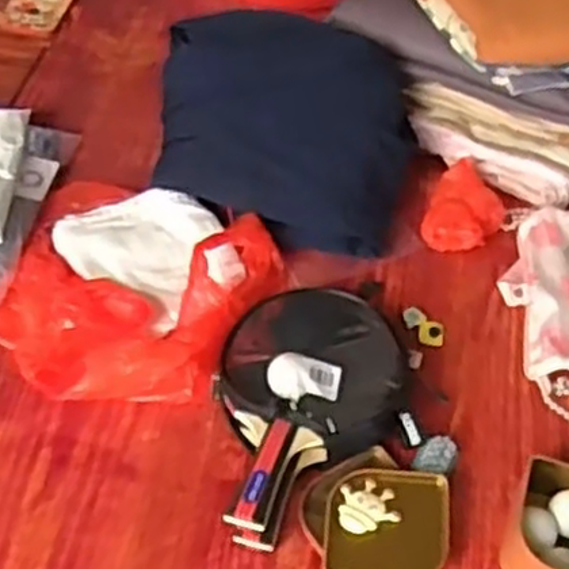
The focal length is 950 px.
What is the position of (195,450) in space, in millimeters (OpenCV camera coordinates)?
(-78, 146, 827)

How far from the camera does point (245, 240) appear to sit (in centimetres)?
94.0

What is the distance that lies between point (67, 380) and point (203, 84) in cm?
36.1

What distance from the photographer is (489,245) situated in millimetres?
994

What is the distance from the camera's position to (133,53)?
3.821 ft

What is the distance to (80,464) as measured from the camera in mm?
816

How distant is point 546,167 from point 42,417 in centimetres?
56.9

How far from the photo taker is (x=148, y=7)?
121.8 centimetres

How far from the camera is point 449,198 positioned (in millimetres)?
996

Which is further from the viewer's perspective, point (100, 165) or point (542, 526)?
point (100, 165)

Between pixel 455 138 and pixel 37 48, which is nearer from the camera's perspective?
pixel 455 138

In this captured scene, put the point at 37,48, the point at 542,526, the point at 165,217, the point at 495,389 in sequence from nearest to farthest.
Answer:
the point at 542,526
the point at 495,389
the point at 165,217
the point at 37,48

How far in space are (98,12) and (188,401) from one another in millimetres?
595

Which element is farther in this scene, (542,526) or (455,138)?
(455,138)

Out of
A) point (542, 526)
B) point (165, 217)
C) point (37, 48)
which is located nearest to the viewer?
point (542, 526)

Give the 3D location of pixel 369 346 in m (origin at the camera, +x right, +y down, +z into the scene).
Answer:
(0.078, 0.057, 0.869)

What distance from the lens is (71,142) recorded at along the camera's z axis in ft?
3.545

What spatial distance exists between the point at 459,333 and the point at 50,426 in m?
0.395

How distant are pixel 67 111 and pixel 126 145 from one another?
0.290 feet

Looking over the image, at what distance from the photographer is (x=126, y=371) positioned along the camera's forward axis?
82.3 centimetres

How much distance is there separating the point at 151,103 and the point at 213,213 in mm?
209

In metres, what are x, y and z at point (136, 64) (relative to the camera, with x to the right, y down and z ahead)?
(-0.177, -0.263, 1.155)

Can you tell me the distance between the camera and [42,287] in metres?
0.886
